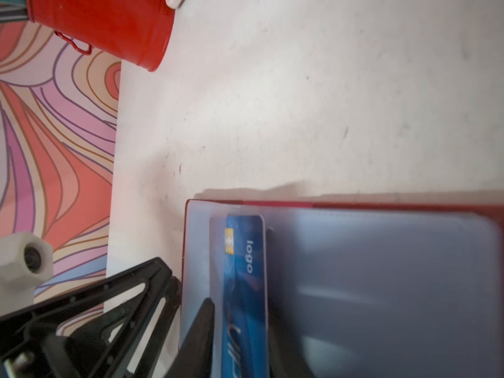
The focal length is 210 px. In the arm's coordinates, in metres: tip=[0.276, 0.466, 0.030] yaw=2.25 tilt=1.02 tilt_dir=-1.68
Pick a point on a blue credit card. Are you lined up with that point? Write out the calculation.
Blue credit card: at (247, 249)
Where the gripper would land if it went straight down: (237, 309)
Offset right in the image: about 0.013 m
Offset up in the image: about 0.026 m
Image right, in the arm's axes = (cos(yaw), sin(yaw)) = (cos(2.25), sin(2.25)) = (-0.628, 0.778)
Image up, in the arm's axes = (-sin(yaw), cos(yaw)) = (-0.778, -0.628)
Move = offset right * image right + offset up * image up = 0.013 * (-0.628, 0.778) + 0.026 * (-0.778, -0.628) = (-0.028, -0.006) m
Goal = tip + move = (0.276, 0.466) + (-0.028, -0.006) = (0.248, 0.460) m
Length of the move = sqrt((-0.028)^2 + (-0.006)^2) = 0.029 m
Lined up (within 0.02 m)? 0.029 >= 0.02, so no
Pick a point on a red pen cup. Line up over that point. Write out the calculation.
Red pen cup: at (115, 29)
Where the gripper would land if it went straight down: (237, 309)
Offset right in the image: about -0.142 m
Offset up in the image: about 0.219 m
Image right, in the arm's axes = (cos(yaw), sin(yaw)) = (cos(2.25), sin(2.25)) = (-0.628, 0.778)
Image up, in the arm's axes = (-sin(yaw), cos(yaw)) = (-0.778, -0.628)
Move = offset right * image right + offset up * image up = -0.142 * (-0.628, 0.778) + 0.219 * (-0.778, -0.628) = (-0.081, -0.248) m
Goal = tip + move = (0.276, 0.466) + (-0.081, -0.248) = (0.195, 0.218) m
Length of the move = sqrt((-0.081)^2 + (-0.248)^2) = 0.261 m
Lined up before the move (within 0.02 m)? 0.261 >= 0.02, so no
